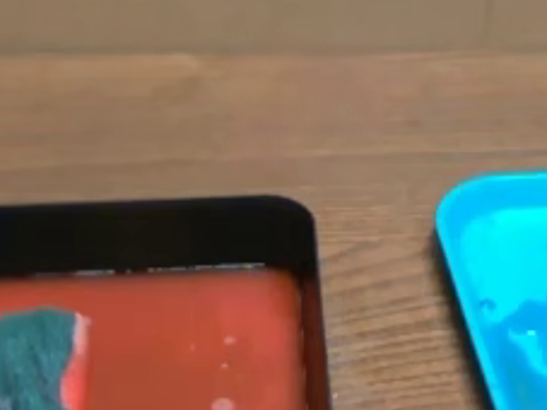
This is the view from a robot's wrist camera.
[request] Tell me: the surface at [34, 157] or the surface at [396, 10], which is nearer the camera?
[reply] the surface at [34, 157]
[request] Taking 95cm as the threshold, is the surface at [418, 63] beyond it from the camera?
[reply] no
[request] what depth is the surface at [300, 394] at
[cm]
[reply] 31.6cm
